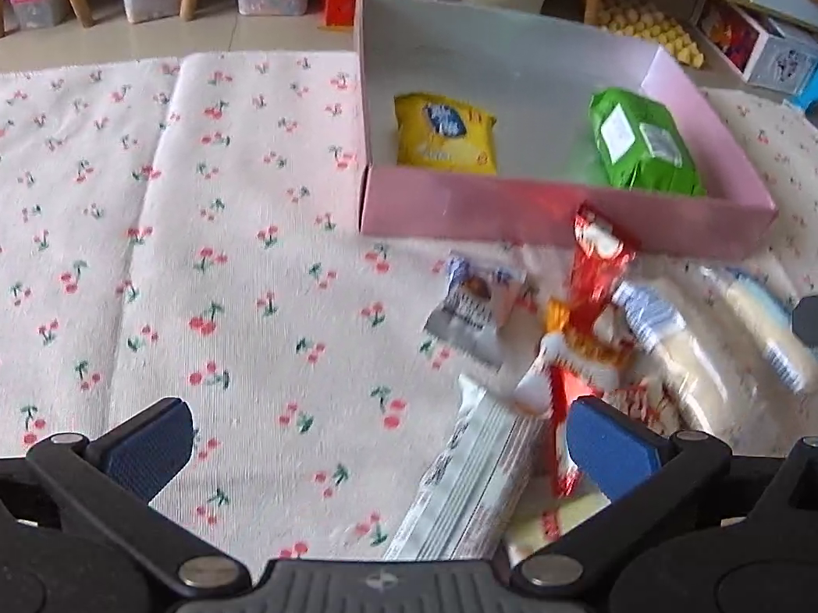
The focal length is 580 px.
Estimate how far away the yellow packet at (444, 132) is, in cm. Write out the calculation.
True span: about 5.4 cm
Opposite edges: (397, 128), (493, 137)
Apparent span = sqrt((493 - 397)^2 + (137 - 128)^2) = 96 px
Distance from the camera = focal length * true span / apparent span = 580 * 5.4 / 96 = 32.6 cm
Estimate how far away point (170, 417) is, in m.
0.117
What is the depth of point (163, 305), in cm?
25.2
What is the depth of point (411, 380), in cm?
24.1
